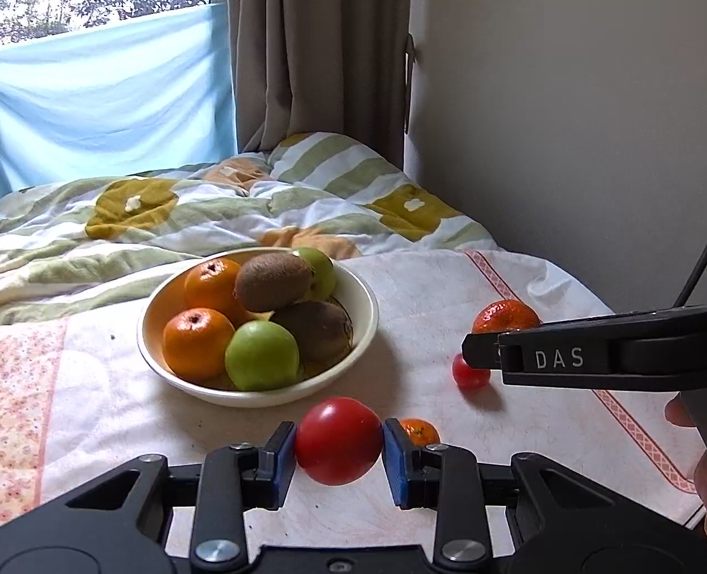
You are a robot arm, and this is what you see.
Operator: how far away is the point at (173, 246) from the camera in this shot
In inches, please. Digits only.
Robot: 33.2
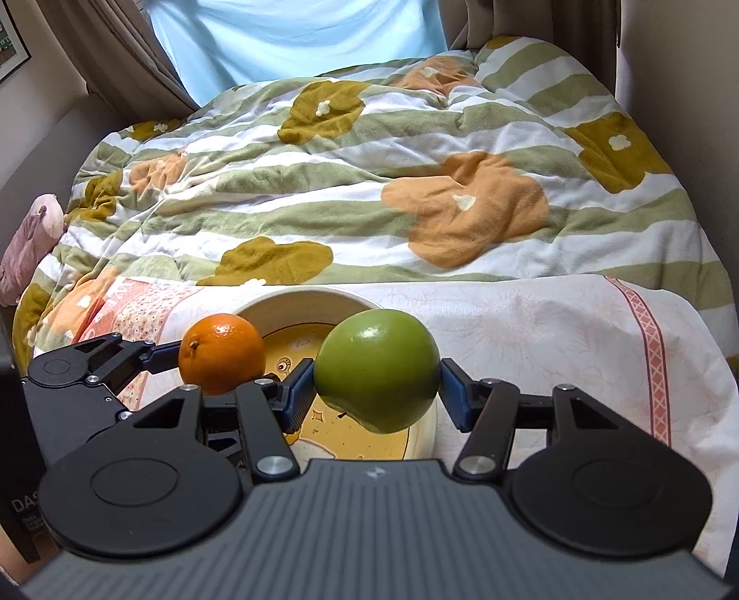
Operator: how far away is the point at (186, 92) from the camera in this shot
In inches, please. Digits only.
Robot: 47.8
